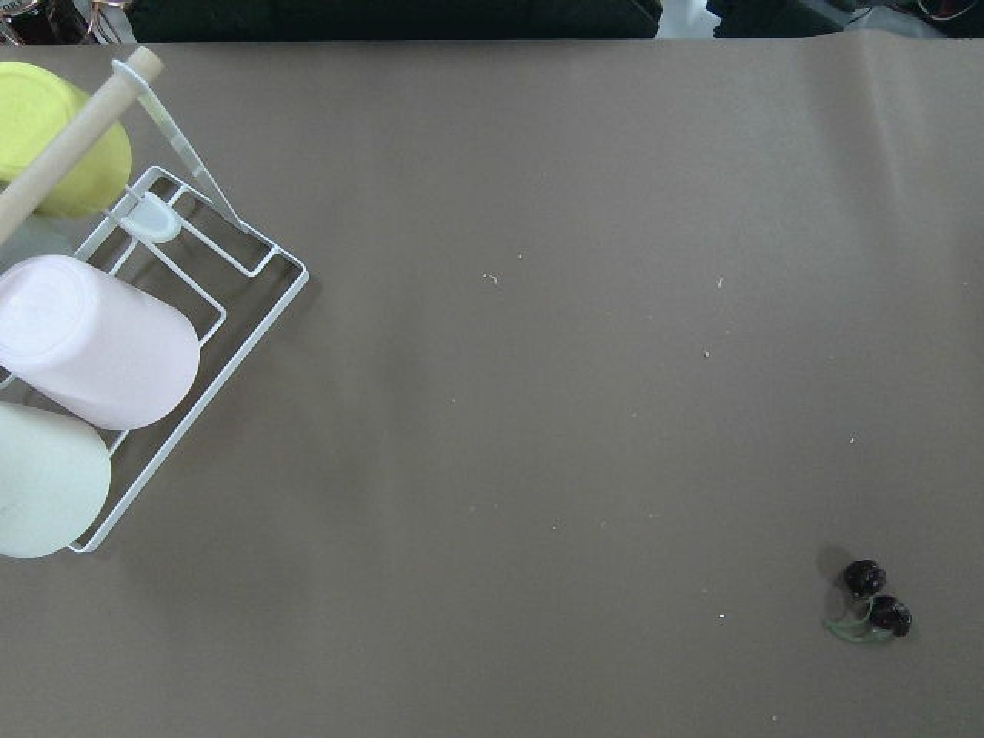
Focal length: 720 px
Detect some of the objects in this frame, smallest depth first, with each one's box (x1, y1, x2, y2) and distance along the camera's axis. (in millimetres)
white plastic cup: [0, 255, 200, 430]; 335 mm
white plastic cup: [0, 403, 111, 558]; 338 mm
yellow plastic cup: [0, 62, 132, 217]; 341 mm
dark cherry: [869, 595, 912, 637]; 461 mm
dark cherry: [843, 560, 886, 598]; 463 mm
white wire cup rack: [0, 60, 309, 554]; 492 mm

